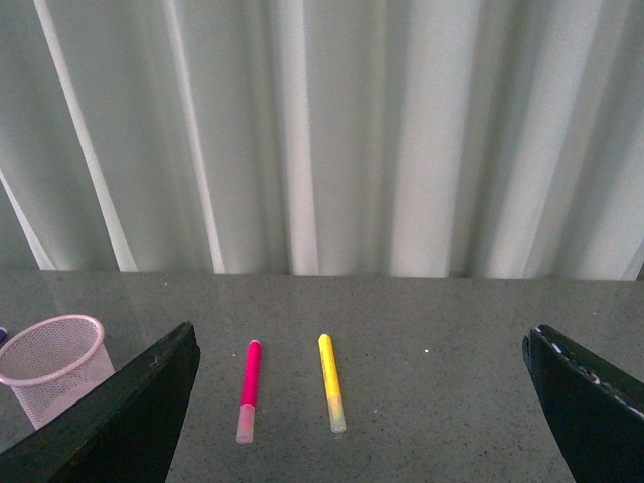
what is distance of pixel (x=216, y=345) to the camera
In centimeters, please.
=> Roughly 51.8 cm
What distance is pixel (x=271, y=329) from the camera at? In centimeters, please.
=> Roughly 54.3 cm
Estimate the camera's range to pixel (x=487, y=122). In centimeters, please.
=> Roughly 55.4 cm
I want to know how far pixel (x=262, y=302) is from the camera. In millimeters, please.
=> Roughly 597 mm
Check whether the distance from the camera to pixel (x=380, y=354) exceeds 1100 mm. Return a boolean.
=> False
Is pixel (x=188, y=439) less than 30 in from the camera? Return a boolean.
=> True
